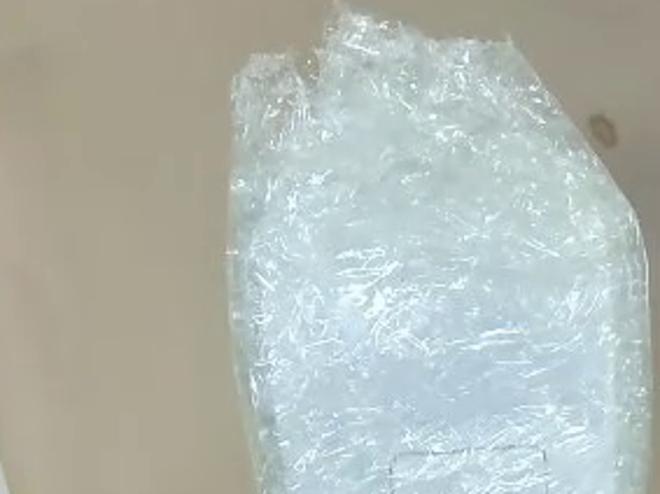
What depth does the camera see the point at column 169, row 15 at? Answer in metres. 0.441
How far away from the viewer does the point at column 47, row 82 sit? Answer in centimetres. 46.7
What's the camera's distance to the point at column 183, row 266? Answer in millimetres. 438
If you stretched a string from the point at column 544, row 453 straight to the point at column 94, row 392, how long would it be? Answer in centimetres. 39.3
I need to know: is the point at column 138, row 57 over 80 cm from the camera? No.
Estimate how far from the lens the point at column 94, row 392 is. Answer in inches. 18.0
